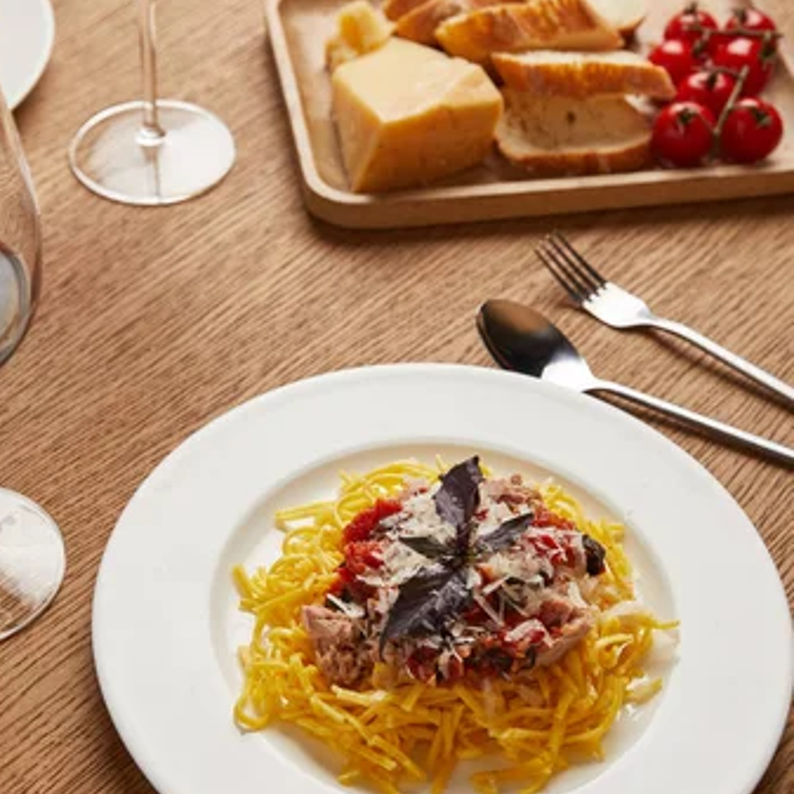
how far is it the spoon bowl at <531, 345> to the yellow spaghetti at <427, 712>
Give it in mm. Best guess: 223 millimetres.
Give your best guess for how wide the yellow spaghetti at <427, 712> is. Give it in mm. 143 millimetres wide.
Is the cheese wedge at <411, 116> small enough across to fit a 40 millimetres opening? no
